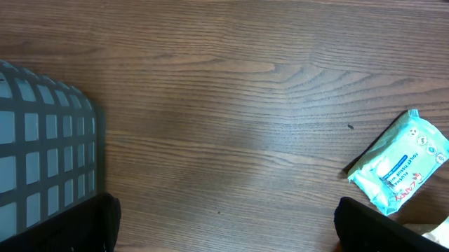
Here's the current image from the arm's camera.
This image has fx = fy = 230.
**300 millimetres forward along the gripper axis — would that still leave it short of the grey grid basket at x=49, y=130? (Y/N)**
N

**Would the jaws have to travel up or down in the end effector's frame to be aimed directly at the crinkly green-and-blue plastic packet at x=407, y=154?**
down

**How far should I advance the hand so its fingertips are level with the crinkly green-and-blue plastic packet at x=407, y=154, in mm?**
168

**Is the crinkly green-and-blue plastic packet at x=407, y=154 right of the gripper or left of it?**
right

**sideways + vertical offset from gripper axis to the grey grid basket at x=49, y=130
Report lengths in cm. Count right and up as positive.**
[-16.6, -2.6]

